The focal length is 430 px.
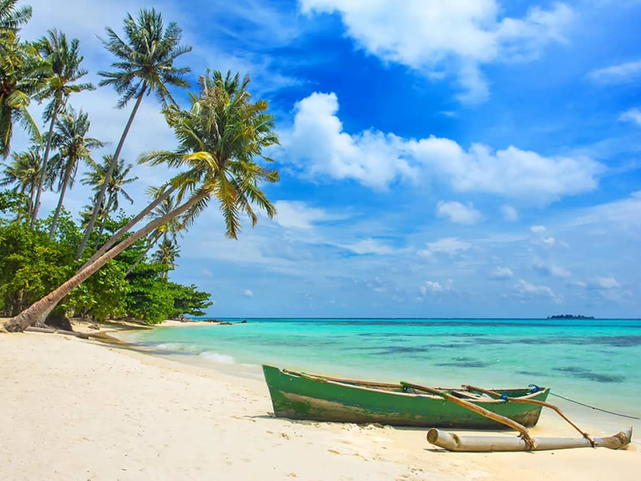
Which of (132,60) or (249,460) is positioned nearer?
(249,460)

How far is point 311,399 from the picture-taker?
7125 mm

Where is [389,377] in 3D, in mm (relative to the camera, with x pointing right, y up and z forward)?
(2228, -4406, 13736)

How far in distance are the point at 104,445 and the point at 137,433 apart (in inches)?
24.0

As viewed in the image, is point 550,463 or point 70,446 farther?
point 550,463

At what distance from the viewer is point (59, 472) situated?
363 centimetres

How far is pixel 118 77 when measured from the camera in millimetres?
19340

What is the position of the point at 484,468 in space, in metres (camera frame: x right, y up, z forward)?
(2.11, -2.92, 5.49)

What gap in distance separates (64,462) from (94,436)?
0.91 m

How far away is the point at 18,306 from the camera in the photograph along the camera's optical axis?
1861 centimetres

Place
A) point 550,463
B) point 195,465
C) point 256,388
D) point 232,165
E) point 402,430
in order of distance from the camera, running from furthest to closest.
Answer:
point 232,165 > point 256,388 > point 402,430 > point 550,463 > point 195,465

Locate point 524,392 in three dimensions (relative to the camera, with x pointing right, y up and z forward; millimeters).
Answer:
(4330, -3230, 9102)

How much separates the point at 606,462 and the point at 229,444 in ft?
17.7

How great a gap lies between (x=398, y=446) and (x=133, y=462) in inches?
142

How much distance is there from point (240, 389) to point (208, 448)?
5.27 m

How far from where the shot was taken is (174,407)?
6703 mm

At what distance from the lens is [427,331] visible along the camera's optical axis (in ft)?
180

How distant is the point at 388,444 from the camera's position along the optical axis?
20.4ft

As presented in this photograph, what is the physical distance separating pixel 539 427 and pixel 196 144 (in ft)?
45.3

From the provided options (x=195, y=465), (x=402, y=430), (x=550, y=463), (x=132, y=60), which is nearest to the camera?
(x=195, y=465)

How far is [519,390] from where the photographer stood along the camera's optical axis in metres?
9.06

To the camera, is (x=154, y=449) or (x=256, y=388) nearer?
(x=154, y=449)

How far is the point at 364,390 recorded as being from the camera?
724cm
